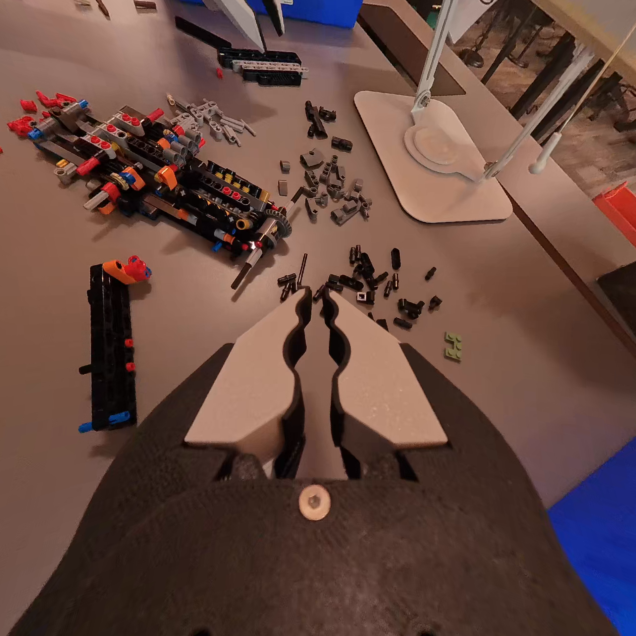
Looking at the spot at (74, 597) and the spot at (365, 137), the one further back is the spot at (365, 137).
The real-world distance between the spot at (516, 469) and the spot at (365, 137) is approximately 38 centimeters.
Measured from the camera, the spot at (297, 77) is 33 centimeters away.
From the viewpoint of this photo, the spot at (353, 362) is 9 centimeters away.
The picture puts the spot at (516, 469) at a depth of 6 centimeters.
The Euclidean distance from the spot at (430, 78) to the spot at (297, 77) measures 17 centimeters.
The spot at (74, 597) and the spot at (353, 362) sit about 7 centimeters from each other.
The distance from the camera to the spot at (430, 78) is 34 centimeters.
